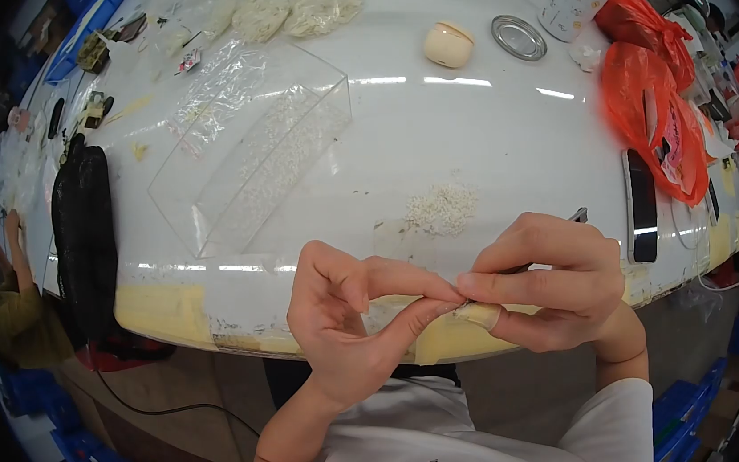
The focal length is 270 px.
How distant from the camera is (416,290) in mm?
136

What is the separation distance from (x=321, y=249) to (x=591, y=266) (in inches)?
5.01

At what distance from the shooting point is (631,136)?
0.670 ft

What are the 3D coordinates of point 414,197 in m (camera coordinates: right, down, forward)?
(0.040, -0.030, 0.238)

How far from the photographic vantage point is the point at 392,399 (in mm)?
321

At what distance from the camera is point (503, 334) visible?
12.3 cm

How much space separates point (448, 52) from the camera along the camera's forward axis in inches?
9.24

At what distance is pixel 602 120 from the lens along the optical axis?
0.24m

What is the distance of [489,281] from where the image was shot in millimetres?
124

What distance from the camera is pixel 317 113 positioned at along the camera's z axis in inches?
9.62

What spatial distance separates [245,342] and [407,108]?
0.28 m

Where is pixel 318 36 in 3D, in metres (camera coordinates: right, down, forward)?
(-0.062, -0.225, 0.256)

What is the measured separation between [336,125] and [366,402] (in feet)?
1.10

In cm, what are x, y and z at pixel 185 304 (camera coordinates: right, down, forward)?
(-19.4, 7.7, 23.4)

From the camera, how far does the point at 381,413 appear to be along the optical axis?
0.30m
